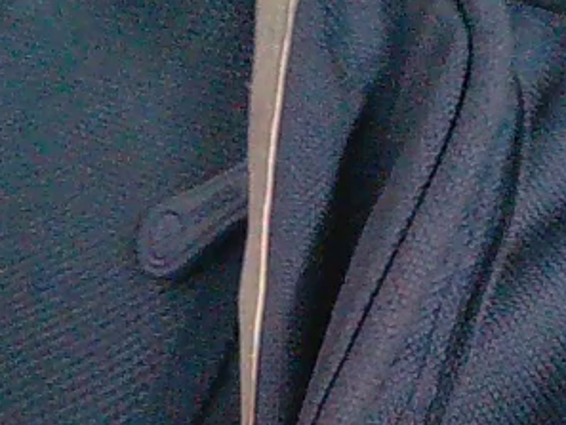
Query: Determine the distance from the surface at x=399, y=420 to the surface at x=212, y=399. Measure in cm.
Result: About 3.0 centimetres, straight-line.
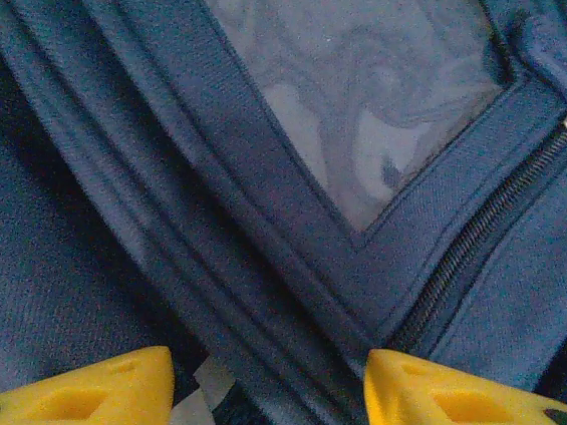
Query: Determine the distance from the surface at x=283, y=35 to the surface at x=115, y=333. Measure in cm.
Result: About 8.8 centimetres, straight-line.
